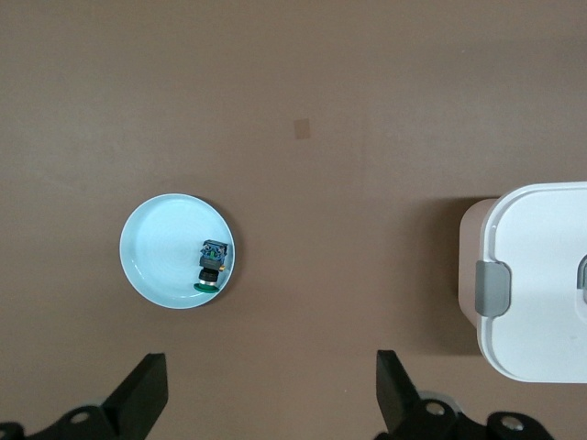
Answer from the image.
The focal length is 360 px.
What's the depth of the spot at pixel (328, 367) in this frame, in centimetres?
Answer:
It's 58.5 centimeters away.
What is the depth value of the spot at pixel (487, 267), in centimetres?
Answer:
The camera is 40.6 centimeters from the spot at pixel (487, 267).
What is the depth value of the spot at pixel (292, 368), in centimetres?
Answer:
58.8 centimeters, roughly.
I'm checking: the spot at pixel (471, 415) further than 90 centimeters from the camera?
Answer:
No
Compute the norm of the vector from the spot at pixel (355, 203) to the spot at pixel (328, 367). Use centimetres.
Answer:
Around 27.3 centimeters, point to point.
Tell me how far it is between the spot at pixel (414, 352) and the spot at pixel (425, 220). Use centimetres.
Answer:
It's about 21.6 centimeters.
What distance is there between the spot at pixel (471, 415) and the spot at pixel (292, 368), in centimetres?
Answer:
About 30.6 centimeters apart.
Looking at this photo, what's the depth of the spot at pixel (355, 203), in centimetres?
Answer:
It's 55.5 centimeters away.
